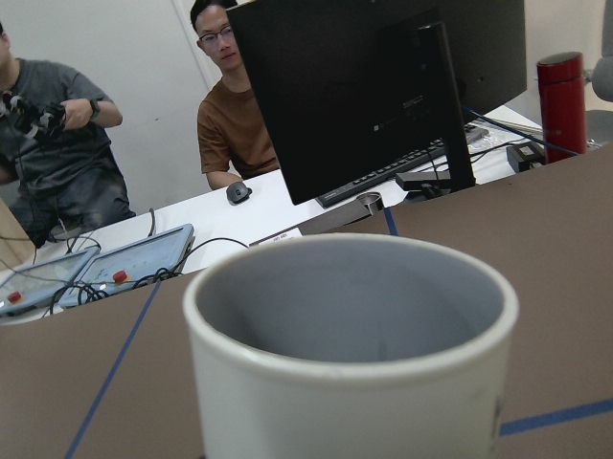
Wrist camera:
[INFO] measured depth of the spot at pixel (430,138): 809 mm
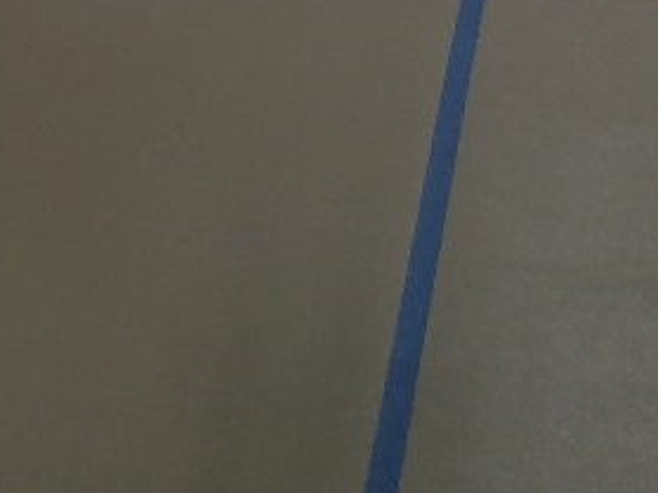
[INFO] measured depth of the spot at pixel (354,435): 352 mm
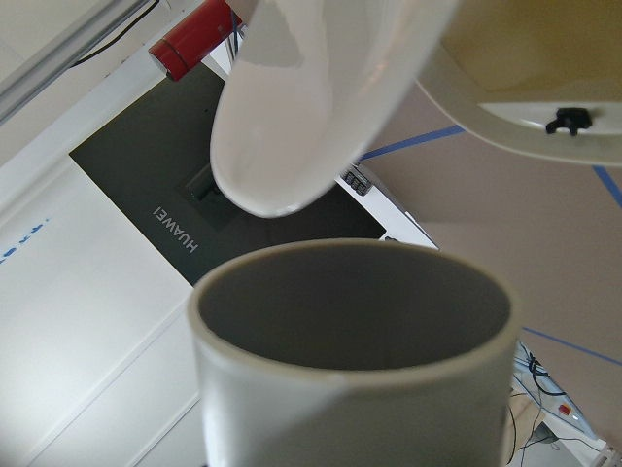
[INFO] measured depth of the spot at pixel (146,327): 2511 mm
